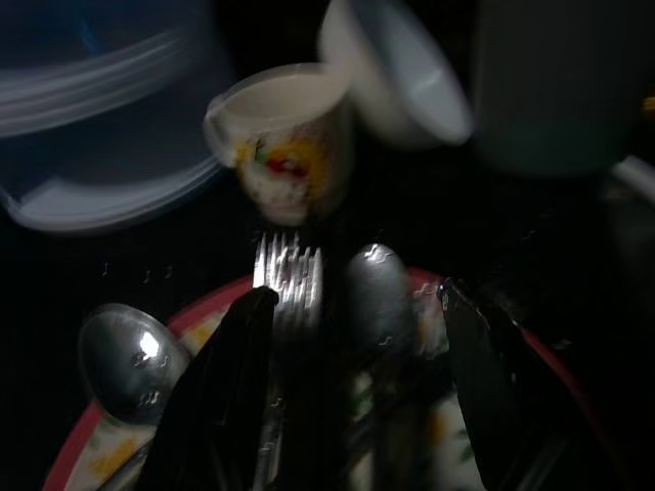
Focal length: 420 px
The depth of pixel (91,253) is 32 centimetres.
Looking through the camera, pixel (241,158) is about 28 centimetres away.
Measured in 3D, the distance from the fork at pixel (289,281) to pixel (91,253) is 21 centimetres.
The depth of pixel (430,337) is 19 centimetres.
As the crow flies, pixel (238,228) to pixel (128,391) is 14 centimetres.
